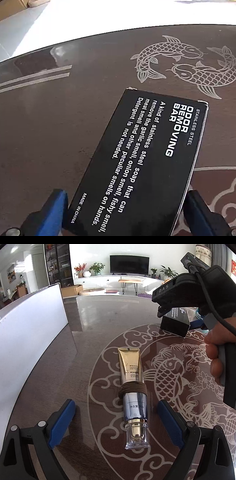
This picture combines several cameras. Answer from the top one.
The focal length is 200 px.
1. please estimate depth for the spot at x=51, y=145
roughly 0.187 m
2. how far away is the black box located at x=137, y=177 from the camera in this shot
roughly 0.113 m
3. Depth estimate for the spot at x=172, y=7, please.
roughly 1.154 m
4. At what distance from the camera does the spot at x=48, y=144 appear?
roughly 0.189 m
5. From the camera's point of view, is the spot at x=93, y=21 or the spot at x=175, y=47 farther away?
the spot at x=93, y=21
